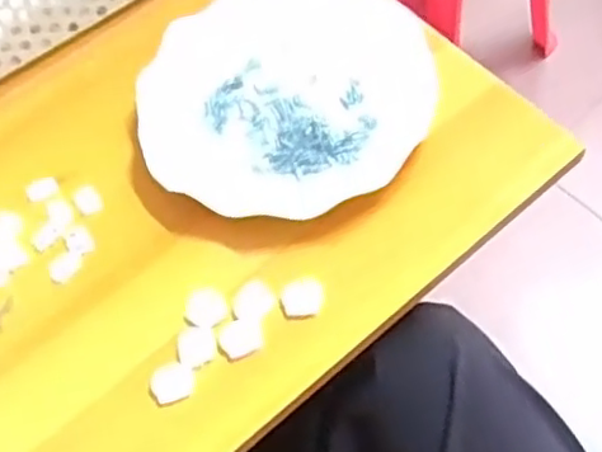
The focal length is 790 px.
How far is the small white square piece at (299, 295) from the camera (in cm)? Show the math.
Endpoints: (279, 299), (324, 299)
True size: about 2.6 cm
Size in the image = 324 - 279 = 45 px
Depth = focal length * true size / size in the image = 790 * 2.6 / 45 = 45.6 cm
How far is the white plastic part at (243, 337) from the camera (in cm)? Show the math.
Endpoints: (217, 340), (263, 340)
True size: about 2.6 cm
Size in the image = 263 - 217 = 46 px
Depth = focal length * true size / size in the image = 790 * 2.6 / 46 = 44.7 cm
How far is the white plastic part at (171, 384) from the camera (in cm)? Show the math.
Endpoints: (148, 384), (194, 384)
True size: about 2.5 cm
Size in the image = 194 - 148 = 46 px
Depth = focal length * true size / size in the image = 790 * 2.5 / 46 = 42.9 cm
